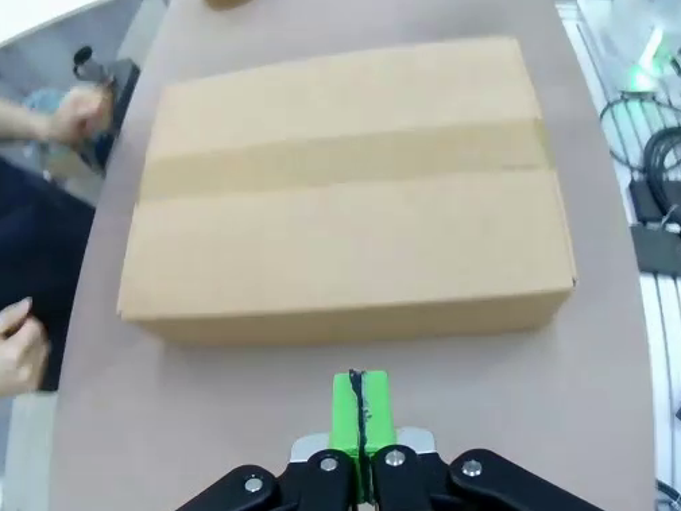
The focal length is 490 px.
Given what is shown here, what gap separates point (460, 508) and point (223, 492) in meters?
0.057

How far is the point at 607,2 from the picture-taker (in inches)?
28.63

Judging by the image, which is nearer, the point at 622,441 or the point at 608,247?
the point at 622,441

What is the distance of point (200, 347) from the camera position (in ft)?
1.481

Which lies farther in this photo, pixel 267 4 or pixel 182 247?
pixel 267 4

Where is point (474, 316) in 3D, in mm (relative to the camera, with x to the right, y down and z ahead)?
(101, 45, 357)

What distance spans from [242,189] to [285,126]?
7.0 cm

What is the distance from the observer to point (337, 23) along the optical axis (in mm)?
612

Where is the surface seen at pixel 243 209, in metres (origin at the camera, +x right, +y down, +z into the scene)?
(-0.077, -0.037, 0.383)

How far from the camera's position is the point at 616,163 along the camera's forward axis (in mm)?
612

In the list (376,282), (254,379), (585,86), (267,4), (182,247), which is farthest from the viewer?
(267,4)

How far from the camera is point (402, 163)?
1.226 feet

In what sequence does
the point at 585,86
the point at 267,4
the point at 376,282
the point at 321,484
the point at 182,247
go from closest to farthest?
the point at 321,484, the point at 376,282, the point at 182,247, the point at 585,86, the point at 267,4

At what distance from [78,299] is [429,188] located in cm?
40.3

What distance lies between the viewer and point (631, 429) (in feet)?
1.143

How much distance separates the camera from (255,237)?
1.215 ft

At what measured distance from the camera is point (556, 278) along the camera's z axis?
31.4 centimetres

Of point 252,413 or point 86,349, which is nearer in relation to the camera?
point 252,413

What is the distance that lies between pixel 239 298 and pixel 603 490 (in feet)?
1.106

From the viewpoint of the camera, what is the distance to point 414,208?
0.356 meters

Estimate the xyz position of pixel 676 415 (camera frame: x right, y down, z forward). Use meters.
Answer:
(0.402, 0.188, 0.463)

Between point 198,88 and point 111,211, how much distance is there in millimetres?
196

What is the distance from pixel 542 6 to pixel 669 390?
0.521 metres
